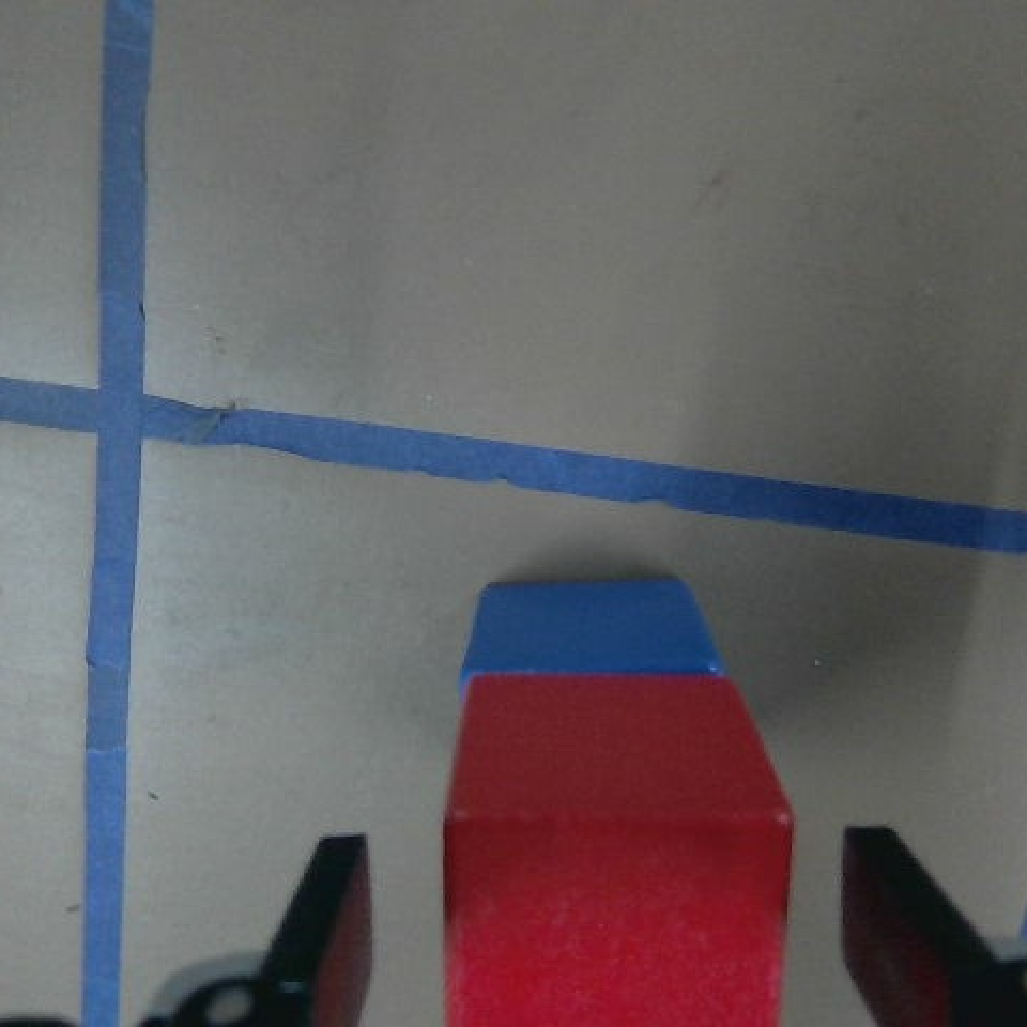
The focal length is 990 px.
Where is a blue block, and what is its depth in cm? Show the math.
Location: (589, 632)
Edge pixels: (470, 641), (704, 621)
Size in the image = sqrt((704 - 470)^2 + (641 - 621)^2) = 235 px
True size ≈ 4.9 cm
Depth = focal length * true size / size in the image = 990 * 4.9 / 235 = 20.6 cm
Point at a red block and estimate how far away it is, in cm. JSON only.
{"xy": [621, 856], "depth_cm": 13.8}
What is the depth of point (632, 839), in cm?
13.8
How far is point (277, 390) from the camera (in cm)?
22.1
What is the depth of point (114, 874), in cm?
25.3
